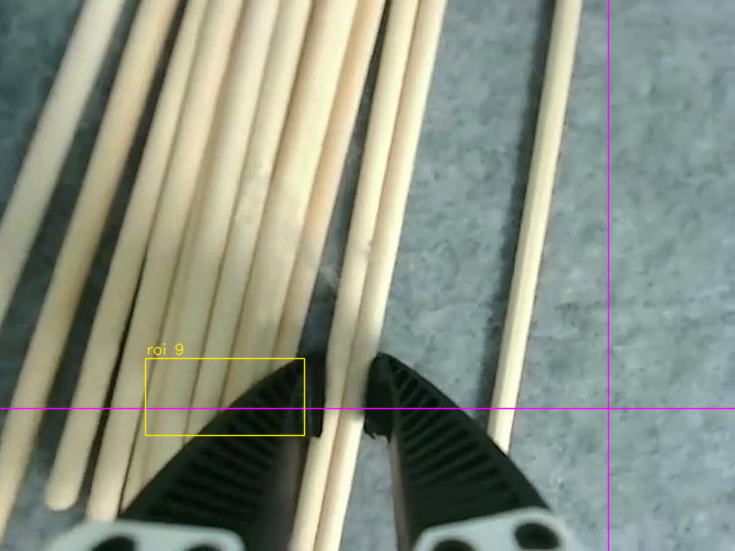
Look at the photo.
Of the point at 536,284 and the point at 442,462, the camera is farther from the point at 536,284.
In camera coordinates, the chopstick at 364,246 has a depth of 0.13 m.
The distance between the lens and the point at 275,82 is 0.13 m.
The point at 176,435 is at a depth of 0.13 m.
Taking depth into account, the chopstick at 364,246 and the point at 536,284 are 0.05 m apart.
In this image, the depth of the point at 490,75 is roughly 0.14 m.
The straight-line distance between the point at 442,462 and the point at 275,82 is 0.10 m.
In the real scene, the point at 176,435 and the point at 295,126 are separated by 0.08 m, point to point.
